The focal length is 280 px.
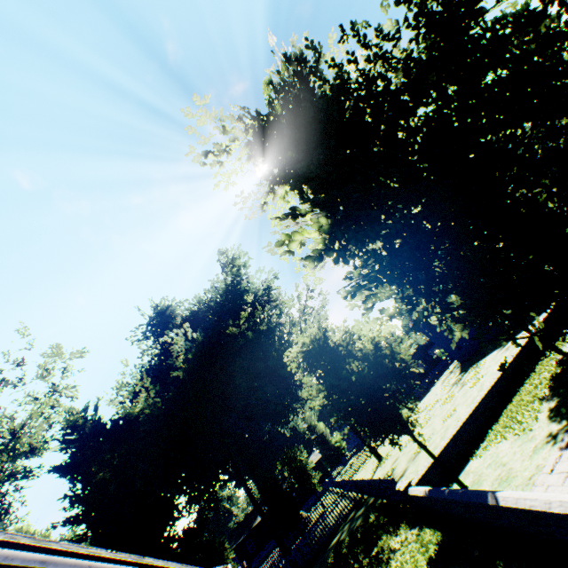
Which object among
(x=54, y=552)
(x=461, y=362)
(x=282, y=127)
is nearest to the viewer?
(x=54, y=552)

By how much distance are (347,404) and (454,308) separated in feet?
27.0

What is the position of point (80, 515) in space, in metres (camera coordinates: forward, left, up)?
(27.36, 19.62, -22.27)

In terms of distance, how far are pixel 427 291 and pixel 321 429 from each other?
70.1 m

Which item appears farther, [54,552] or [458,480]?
[458,480]

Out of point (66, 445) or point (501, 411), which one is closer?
point (501, 411)

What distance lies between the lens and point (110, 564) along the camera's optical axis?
369 cm

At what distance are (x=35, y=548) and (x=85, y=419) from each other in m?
35.9

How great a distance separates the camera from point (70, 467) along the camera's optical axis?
2736cm

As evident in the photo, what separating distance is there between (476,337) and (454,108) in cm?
298

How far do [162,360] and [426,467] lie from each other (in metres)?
35.8

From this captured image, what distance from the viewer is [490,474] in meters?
8.73

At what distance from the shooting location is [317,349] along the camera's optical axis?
11.8m

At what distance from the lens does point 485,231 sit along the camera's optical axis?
3.88 meters

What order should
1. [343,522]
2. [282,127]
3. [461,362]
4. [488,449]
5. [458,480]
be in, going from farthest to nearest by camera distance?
[461,362], [343,522], [488,449], [458,480], [282,127]

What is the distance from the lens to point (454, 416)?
57.5ft

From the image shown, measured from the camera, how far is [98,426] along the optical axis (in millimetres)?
29578

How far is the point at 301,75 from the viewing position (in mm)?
4449

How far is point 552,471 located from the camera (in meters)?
6.54

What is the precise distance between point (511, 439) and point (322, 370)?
6529mm

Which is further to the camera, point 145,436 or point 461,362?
point 461,362

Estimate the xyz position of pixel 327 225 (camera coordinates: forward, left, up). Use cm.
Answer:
(374, -58, 77)

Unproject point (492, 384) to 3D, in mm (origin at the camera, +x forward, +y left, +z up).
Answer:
(12742, -9338, -4519)
